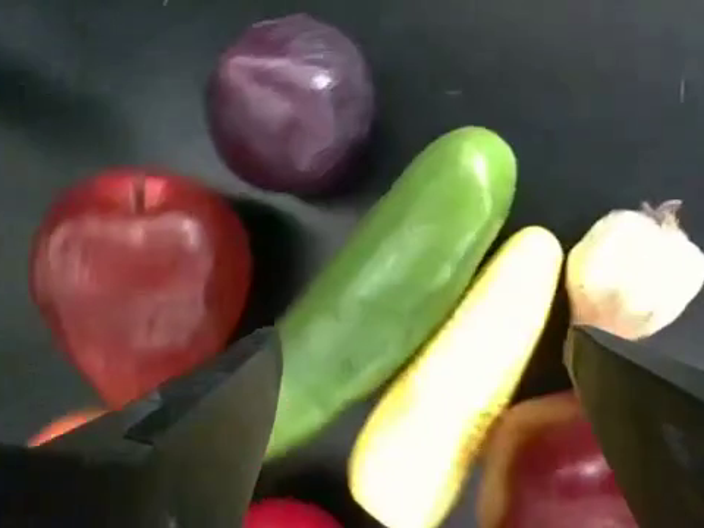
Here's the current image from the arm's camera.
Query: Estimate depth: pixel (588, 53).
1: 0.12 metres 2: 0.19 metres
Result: 2: 0.19 metres
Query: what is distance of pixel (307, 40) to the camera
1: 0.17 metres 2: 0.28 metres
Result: 1: 0.17 metres
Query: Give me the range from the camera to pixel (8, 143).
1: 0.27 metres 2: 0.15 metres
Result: 1: 0.27 metres
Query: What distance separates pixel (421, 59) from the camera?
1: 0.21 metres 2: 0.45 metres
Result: 1: 0.21 metres
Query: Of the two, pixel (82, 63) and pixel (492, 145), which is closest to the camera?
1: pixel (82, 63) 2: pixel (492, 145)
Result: 2: pixel (492, 145)
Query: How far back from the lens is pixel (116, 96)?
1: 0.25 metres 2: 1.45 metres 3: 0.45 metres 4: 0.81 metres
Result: 1: 0.25 metres
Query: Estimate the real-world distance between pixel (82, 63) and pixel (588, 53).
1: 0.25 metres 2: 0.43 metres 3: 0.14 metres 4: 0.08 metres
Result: 1: 0.25 metres
